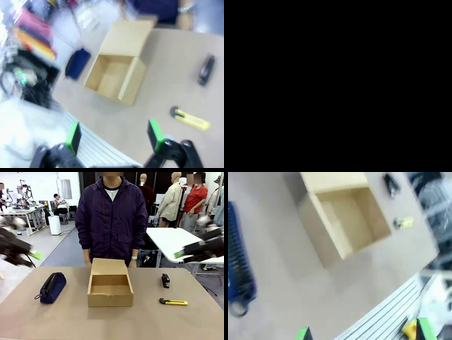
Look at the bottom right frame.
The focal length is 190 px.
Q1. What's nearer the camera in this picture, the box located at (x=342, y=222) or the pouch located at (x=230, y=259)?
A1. pouch

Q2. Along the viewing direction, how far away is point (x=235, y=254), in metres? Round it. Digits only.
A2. 0.33

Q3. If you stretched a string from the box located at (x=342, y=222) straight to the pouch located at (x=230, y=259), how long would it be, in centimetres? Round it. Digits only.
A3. 37

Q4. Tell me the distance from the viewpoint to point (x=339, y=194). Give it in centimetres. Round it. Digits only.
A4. 58

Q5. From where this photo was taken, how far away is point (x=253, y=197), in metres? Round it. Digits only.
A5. 0.46

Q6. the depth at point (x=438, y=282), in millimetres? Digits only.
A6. 1267

